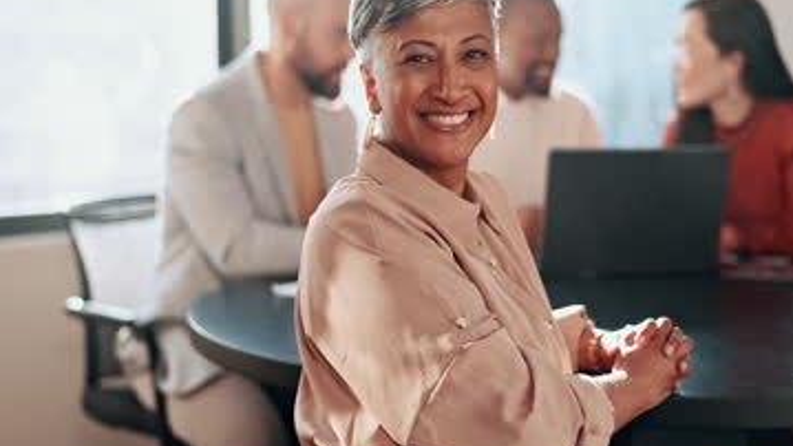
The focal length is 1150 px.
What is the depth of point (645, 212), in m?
2.396
